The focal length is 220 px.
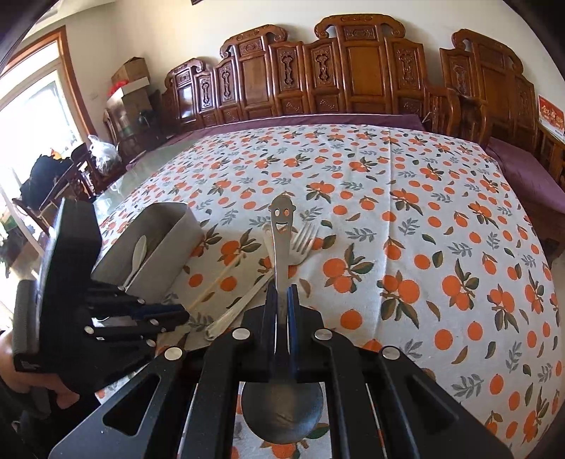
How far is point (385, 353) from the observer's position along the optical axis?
0.207 feet

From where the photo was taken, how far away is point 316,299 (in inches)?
8.29

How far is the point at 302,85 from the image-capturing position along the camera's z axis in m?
1.067

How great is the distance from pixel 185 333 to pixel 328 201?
0.860 feet

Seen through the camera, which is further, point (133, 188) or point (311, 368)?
point (133, 188)

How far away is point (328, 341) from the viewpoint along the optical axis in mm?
73

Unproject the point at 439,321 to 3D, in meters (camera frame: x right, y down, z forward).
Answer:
(0.153, 0.080, 0.158)

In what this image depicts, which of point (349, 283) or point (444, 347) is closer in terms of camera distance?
point (444, 347)

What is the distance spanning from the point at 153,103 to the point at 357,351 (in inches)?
95.62

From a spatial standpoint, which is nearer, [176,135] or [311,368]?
[311,368]

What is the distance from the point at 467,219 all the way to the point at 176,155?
34.10 inches

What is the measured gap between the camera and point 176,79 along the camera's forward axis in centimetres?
136.4

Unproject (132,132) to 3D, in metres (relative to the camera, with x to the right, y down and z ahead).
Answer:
(-1.358, -0.960, 1.466)

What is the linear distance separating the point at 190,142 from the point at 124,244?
0.667 metres

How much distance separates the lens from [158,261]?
0.781ft

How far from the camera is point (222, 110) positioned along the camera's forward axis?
138.6cm

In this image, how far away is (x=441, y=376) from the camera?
12.1 centimetres
